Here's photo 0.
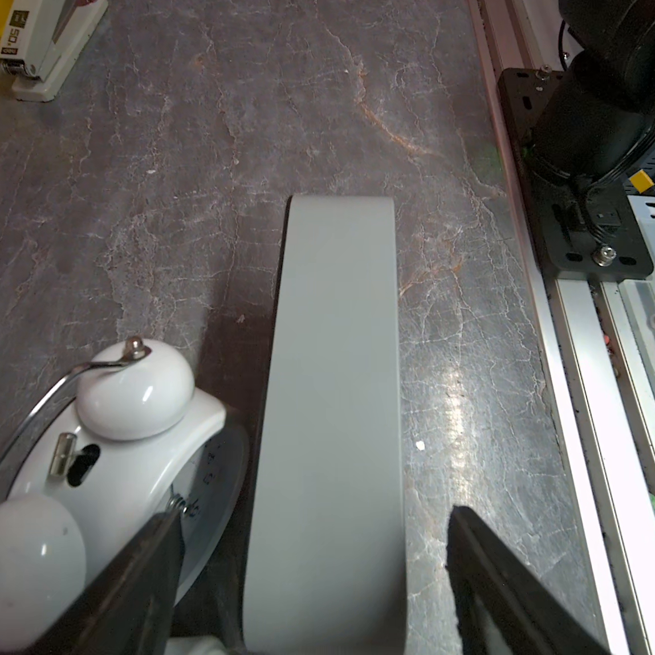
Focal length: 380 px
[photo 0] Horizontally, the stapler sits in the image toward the left.
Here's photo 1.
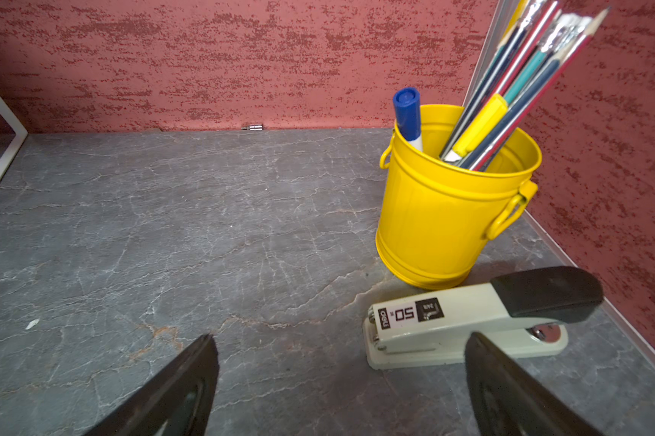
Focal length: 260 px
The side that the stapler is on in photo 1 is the right.
